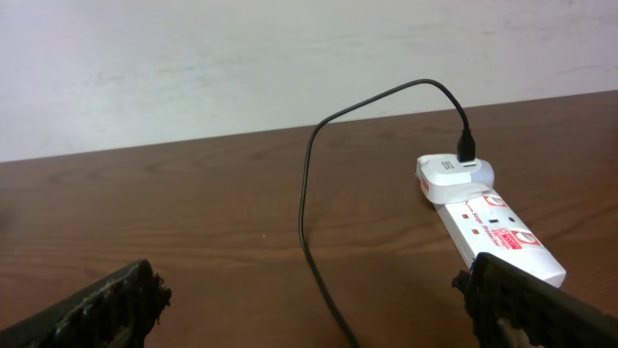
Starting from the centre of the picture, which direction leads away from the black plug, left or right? Left
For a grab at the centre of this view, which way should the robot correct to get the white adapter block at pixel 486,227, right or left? Right
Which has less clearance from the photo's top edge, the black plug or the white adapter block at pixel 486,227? The black plug
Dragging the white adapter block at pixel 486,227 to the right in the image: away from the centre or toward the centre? Away from the centre
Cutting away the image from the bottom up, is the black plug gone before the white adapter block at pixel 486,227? No
